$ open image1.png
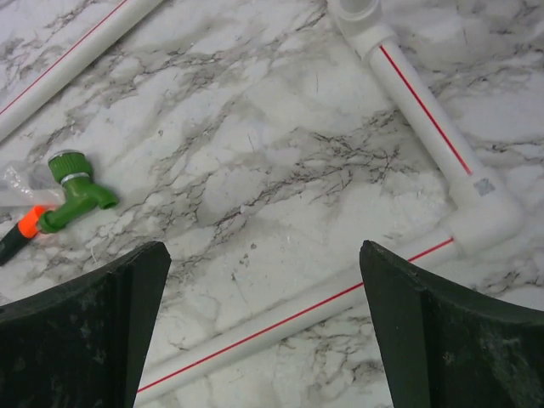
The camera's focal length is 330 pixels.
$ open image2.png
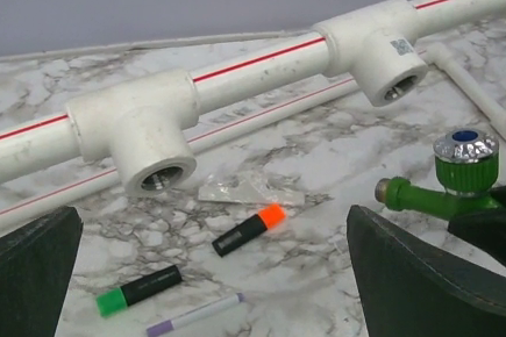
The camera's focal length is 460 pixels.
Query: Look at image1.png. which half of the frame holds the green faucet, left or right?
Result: Left.
